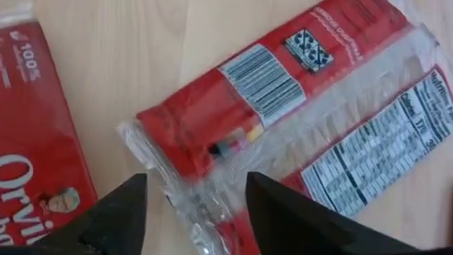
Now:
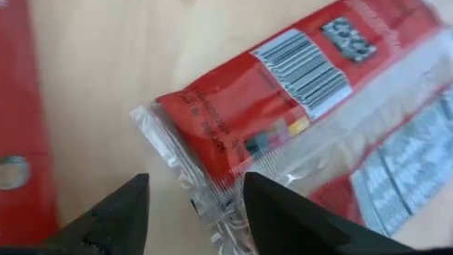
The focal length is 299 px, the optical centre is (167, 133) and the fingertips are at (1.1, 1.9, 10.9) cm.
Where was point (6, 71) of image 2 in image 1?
[50, 125]
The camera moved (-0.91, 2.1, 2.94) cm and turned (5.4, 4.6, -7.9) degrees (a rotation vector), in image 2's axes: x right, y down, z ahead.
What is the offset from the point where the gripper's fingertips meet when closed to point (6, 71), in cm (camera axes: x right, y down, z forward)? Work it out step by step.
In image 1: (50, 125)
Lens distortion: small
With the camera's turn undone = (50, 125) rotated by (-5.4, -4.6, 7.9) degrees = (22, 135)
Parallax in y = 135 - 71 = 64 px
Pixels from centre = 135 - 133 = 2 px
Depth = (focal length * move down - pixels from centre * move ahead) / parallax = (299 * 2.1 - 2 * 2.94) / 64 = (627.9 - 5.88) / 64 = 622.02 / 64 = 9.7 cm
Right of the camera = (x - centre x) * depth / focal length = (6 - 167) * 9.7 / 299 = -5.2 cm
Down from the camera = (y - centre y) * depth / focal length = (71 - 133) * 9.7 / 299 = -2.0 cm
From the fingertips = (right, down, depth) - fingertips = (-5.2, -2.0, 9.7) - (1.1, 1.9, 10.9) = (-6.3, -3.9, -1.2) cm
Between the fingers? no
